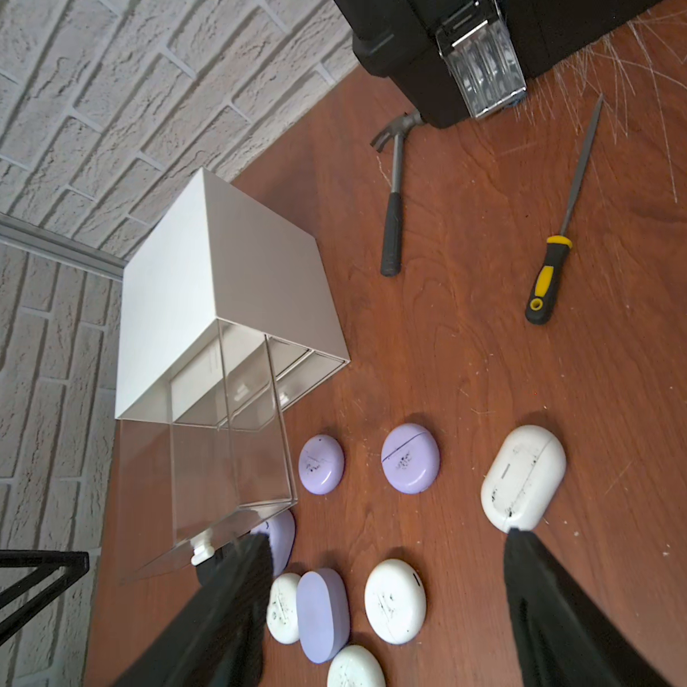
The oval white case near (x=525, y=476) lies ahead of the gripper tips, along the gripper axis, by 4.6 in.
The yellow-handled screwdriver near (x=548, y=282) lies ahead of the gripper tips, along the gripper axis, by 7.9 in.
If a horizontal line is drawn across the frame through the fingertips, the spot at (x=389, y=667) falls below it.
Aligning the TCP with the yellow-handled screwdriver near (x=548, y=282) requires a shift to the right.
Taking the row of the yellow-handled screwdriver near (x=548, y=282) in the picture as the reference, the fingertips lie below it.
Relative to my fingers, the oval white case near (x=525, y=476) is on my right.
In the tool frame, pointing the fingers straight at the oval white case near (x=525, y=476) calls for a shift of 3.3 in right and 3.6 in down.
